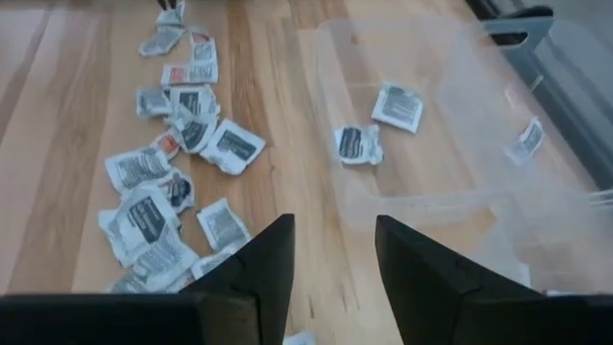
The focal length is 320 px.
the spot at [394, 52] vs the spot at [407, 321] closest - The spot at [407, 321].
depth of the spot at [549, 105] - 36.5 centimeters.
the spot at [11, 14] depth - 40.5 centimeters.
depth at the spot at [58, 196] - 28.2 centimeters.
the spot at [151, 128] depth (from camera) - 32.6 centimeters.
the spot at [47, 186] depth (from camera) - 28.6 centimeters.
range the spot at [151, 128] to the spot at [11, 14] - 28.0 centimeters.
